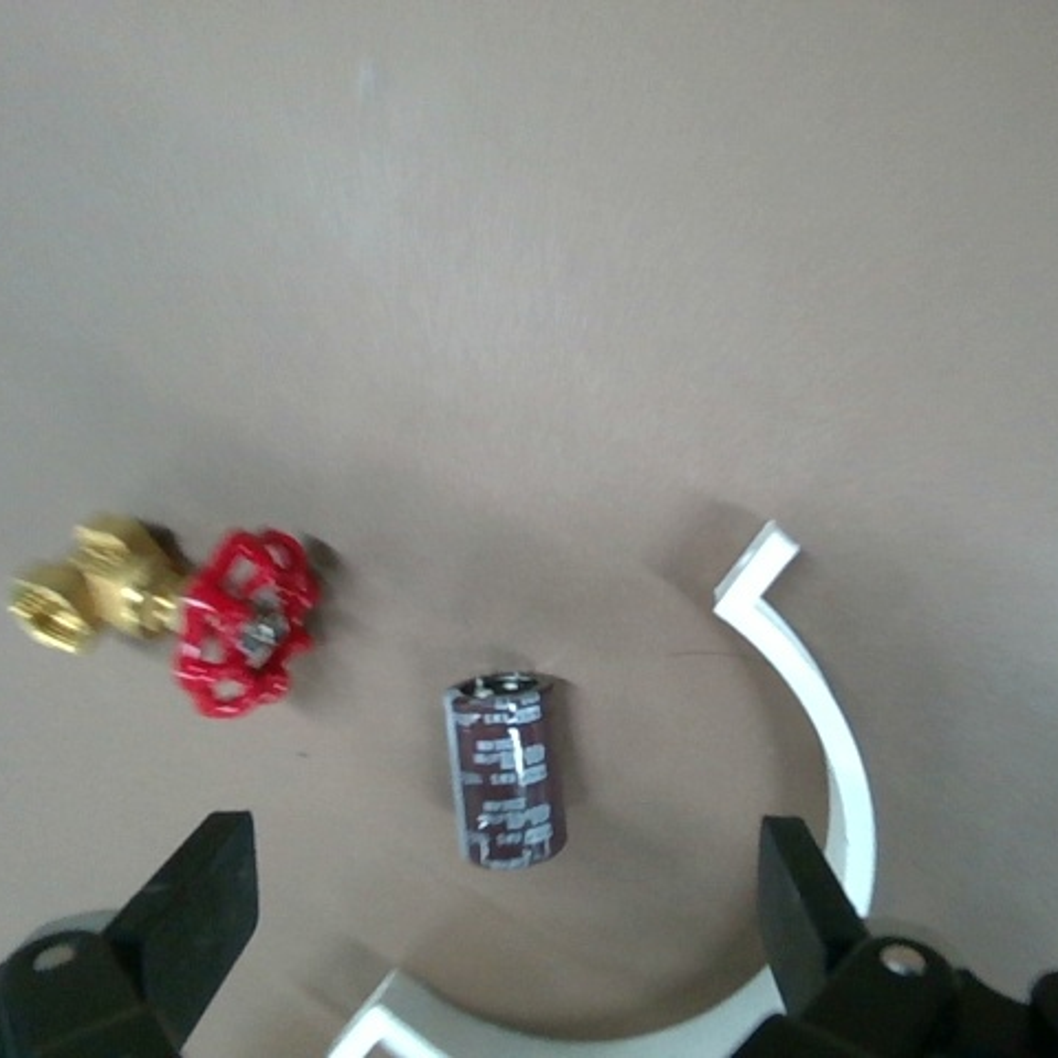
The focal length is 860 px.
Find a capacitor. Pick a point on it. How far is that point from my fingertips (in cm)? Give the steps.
Where the fingertips would meet: pixel (506, 861), depth ≈ 16.4 cm
Capacitor: pixel (505, 772), depth ≈ 22.3 cm
Ahead = object depth − fingertip depth = 22.3 − 16.4 = 5.9 cm
Right of the fingertips ≈ -0.4 cm
Down from the fingertips ≈ -0.1 cm
Total distance = √(ahead² + right² + down²) = √(5.9² + (-0.4)² + (-0.1)²) = 5.9 cm
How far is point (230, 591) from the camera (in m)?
0.21
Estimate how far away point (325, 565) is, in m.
0.25
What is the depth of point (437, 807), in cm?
25.4
